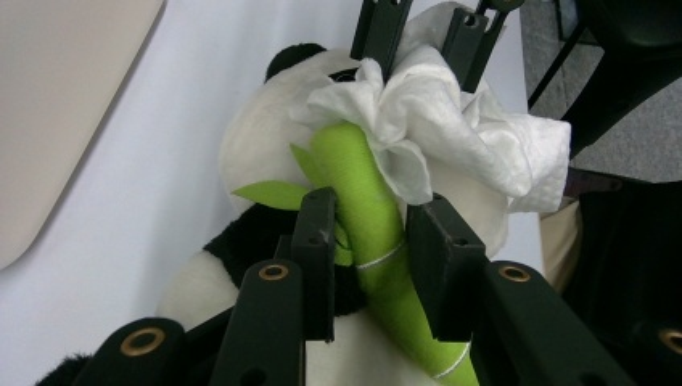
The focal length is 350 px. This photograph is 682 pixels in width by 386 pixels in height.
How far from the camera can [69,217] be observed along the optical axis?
0.694ft

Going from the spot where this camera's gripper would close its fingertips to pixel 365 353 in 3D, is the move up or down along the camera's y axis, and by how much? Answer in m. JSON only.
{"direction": "down", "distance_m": 0.033}

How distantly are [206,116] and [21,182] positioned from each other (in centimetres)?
10.5

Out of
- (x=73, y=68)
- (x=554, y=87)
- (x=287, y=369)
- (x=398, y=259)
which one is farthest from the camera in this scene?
(x=554, y=87)

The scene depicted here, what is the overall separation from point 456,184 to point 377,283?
3.7cm

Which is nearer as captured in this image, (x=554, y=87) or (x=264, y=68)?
(x=264, y=68)

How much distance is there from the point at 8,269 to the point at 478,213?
0.26 meters

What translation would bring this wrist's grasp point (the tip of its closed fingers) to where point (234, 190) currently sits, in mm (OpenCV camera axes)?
(-49, -8, 14)

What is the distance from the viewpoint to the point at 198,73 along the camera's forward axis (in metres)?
0.25

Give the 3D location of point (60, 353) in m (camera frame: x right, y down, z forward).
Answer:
(-0.154, 0.088, 0.190)

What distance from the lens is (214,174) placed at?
22.5cm

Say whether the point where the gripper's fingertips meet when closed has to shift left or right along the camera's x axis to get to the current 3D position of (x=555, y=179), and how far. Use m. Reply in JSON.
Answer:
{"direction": "right", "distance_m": 0.058}

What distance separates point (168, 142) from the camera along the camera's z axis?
23.0 cm

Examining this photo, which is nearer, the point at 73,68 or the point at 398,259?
the point at 398,259

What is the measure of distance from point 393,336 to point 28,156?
20.6cm

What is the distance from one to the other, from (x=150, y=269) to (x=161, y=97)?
11.7cm

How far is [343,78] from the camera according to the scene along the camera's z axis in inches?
5.24

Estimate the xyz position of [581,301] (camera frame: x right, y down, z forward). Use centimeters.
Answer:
(21.3, 9.6, 30.7)

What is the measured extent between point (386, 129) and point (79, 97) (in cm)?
20.5

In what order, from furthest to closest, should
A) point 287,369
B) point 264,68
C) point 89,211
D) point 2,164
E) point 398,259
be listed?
point 264,68, point 89,211, point 2,164, point 398,259, point 287,369

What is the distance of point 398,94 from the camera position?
0.274 feet

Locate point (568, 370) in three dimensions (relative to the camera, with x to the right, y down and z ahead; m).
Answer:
(0.031, 0.024, 0.047)

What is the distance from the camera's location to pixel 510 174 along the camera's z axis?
99 millimetres

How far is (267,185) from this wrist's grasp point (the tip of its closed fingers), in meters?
0.04

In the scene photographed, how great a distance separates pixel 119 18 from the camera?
0.708ft

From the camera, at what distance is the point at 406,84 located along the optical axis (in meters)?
0.08

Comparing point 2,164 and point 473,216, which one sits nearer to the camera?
point 473,216
